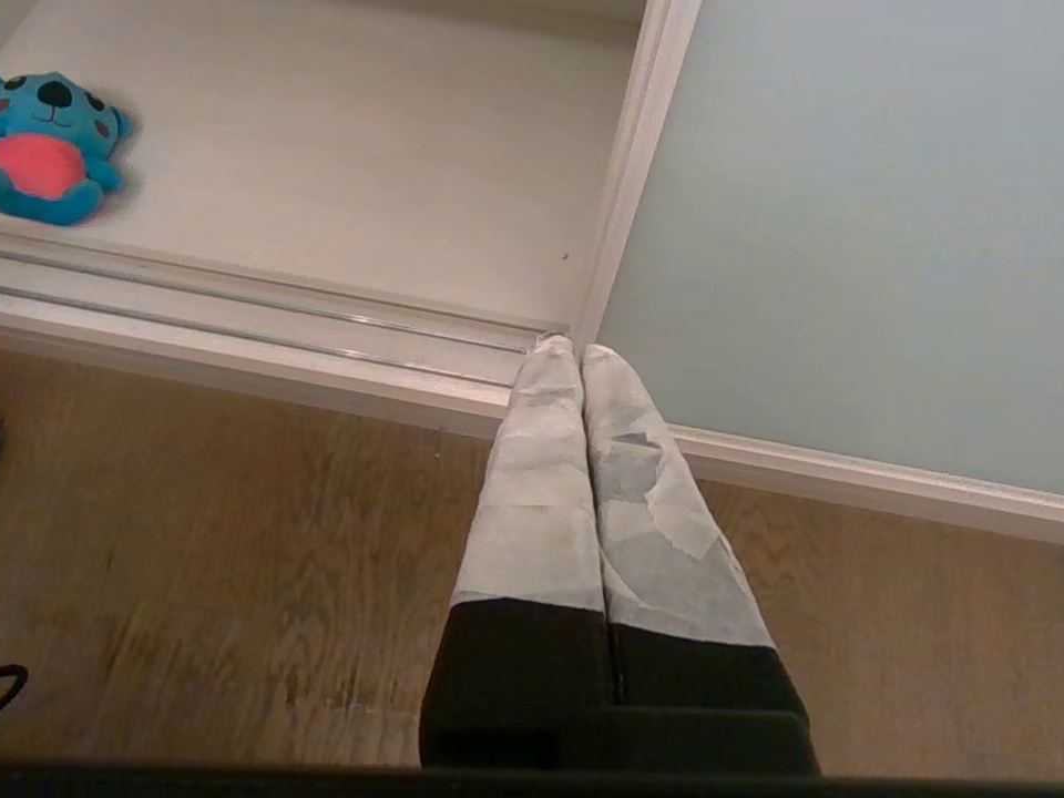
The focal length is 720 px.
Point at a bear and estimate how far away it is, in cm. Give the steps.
Position in the image: (44, 145)
Endpoints: (0, 211), (75, 83)
Size in pixels = √((75 − 0)² + (211 − 83)²) = 148 px
Actual size ≈ 15.6 cm
Distance from the camera = focal length × actual size / size in pixels = 720 × 15.6 / 148 = 75.9 cm
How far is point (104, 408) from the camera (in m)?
0.76
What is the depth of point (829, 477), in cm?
71.3
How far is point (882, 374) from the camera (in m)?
0.56
